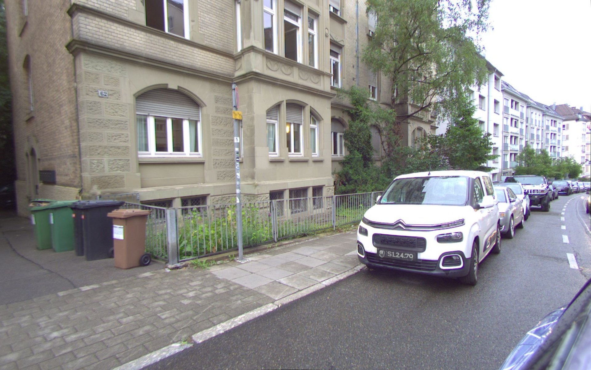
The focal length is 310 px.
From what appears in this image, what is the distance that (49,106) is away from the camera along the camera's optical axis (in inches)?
372

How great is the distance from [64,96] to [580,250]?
13.1 metres

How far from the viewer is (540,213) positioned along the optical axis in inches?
568

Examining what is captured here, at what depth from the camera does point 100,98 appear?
7.23 m

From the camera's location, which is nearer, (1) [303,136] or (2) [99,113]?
(2) [99,113]

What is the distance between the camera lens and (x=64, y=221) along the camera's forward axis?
6519 millimetres

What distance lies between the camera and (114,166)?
7512 millimetres

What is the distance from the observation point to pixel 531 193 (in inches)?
541

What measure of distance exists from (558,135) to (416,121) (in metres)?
75.5

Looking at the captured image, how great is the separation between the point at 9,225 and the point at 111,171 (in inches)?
312

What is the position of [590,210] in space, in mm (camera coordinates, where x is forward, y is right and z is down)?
(15972, 15622, 1446)

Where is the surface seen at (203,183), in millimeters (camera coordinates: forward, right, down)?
(9419, -2697, 72)

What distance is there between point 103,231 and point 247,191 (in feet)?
15.7

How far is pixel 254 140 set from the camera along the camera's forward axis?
9663 millimetres

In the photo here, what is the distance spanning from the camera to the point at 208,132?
31.1 ft

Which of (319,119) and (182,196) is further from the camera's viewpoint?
(319,119)

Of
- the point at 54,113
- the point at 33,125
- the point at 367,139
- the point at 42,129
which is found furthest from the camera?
the point at 367,139

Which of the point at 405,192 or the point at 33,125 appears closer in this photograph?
the point at 405,192

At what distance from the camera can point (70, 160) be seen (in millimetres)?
8122

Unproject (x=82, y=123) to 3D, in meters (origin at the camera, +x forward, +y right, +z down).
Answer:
(7.20, -4.92, -1.31)

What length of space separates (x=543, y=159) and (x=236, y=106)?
172 ft

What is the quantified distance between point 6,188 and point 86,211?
1818 cm

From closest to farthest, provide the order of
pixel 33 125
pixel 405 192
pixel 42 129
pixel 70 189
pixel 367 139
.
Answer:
pixel 405 192 → pixel 70 189 → pixel 42 129 → pixel 33 125 → pixel 367 139
